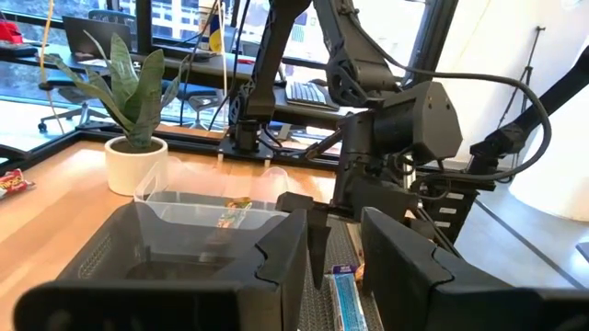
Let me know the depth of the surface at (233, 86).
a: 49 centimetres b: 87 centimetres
b
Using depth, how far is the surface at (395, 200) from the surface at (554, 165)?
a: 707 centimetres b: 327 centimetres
b
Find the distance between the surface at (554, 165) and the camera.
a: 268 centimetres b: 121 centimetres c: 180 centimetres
a
